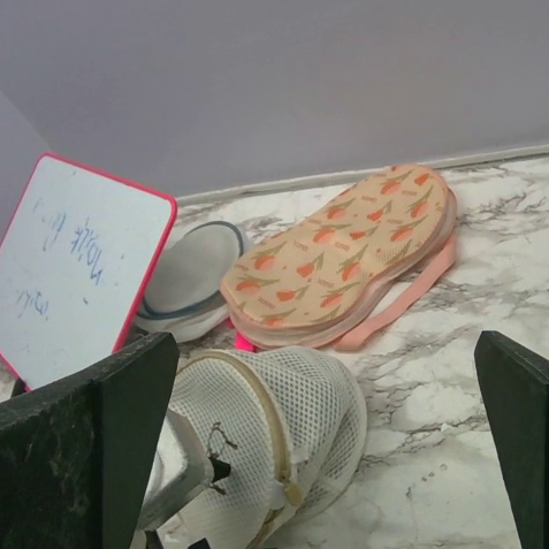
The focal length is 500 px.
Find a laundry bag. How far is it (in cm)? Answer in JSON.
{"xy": [306, 284], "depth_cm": 60.6}
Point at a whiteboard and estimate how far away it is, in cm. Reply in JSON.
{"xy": [89, 229], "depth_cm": 65.4}
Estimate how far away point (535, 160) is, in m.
0.66
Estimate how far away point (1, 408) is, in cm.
9.0
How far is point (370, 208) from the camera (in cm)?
66.0
